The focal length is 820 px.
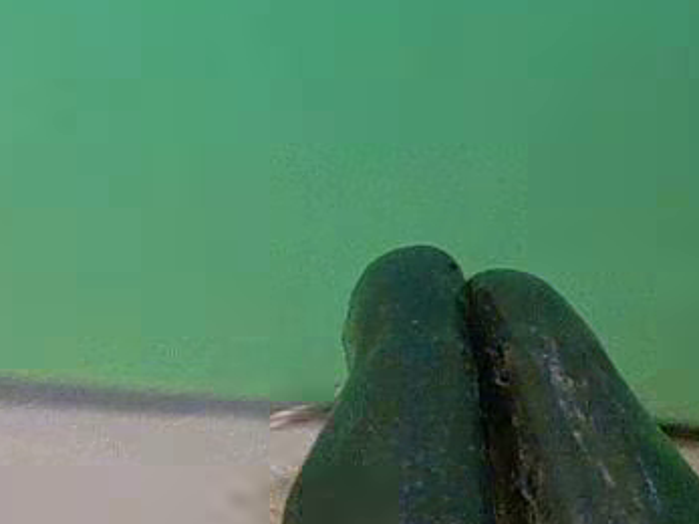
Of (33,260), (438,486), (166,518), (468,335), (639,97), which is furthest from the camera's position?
(166,518)

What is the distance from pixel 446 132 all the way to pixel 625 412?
0.757 ft

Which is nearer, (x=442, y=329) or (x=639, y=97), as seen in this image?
(x=442, y=329)

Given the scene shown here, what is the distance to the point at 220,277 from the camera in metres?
0.345

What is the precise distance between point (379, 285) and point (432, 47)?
0.200 metres

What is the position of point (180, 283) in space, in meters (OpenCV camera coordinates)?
(-0.071, 0.009, 0.351)

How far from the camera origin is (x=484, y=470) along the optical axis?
63 mm

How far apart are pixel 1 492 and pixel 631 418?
471 mm

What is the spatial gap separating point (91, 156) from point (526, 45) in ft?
0.561

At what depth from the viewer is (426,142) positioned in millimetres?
292

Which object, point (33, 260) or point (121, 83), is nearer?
point (121, 83)

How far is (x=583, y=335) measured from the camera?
7.5 centimetres

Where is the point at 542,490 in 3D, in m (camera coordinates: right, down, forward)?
(0.015, 0.017, 0.062)

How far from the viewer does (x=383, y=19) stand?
268mm

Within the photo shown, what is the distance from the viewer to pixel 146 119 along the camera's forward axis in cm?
30.6

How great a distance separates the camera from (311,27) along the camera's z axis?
10.77 inches

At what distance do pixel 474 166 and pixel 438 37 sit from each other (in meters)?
0.051

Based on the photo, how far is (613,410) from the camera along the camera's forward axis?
0.213 feet

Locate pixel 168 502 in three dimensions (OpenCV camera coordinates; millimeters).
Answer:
(-97, 129, 448)

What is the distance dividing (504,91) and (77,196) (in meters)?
0.175

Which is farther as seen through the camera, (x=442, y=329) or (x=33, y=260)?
(x=33, y=260)

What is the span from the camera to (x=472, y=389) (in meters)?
0.070

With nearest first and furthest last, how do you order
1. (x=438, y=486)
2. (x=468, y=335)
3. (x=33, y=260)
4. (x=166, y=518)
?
(x=438, y=486)
(x=468, y=335)
(x=33, y=260)
(x=166, y=518)
